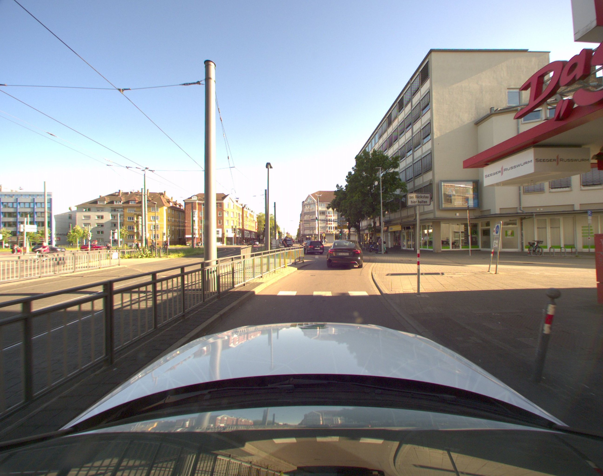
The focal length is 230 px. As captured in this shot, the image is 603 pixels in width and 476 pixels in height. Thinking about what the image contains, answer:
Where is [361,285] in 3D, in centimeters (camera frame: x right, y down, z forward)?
(180, 157, 724)

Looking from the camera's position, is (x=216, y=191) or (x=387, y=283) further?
(x=387, y=283)

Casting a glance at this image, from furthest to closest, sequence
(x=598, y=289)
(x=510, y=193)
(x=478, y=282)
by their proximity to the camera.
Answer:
(x=510, y=193)
(x=478, y=282)
(x=598, y=289)

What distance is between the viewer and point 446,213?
72.0 feet

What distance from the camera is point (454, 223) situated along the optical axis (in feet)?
72.4

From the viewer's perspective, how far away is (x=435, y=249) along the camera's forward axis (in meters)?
21.9

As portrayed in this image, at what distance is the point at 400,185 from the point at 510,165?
19.8 meters

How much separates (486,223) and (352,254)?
19.4 m

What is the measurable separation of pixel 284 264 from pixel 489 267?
10.4 meters

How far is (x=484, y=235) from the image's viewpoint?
21883 millimetres

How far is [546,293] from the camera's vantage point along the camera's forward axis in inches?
221

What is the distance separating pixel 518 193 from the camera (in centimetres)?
1982

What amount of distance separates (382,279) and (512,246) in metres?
19.5

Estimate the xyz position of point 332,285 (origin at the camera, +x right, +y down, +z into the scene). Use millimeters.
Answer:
(864, 1582, 7423)

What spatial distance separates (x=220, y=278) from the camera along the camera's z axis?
5.50m

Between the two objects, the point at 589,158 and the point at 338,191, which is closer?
the point at 589,158

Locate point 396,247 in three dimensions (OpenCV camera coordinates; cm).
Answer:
(1248, 152, 3099)

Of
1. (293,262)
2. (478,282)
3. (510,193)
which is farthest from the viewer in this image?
(510,193)

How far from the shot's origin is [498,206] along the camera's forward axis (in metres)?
20.3

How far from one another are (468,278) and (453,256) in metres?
12.2

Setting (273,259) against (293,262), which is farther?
(293,262)

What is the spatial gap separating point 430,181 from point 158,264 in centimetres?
2462

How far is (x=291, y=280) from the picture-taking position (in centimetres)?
824
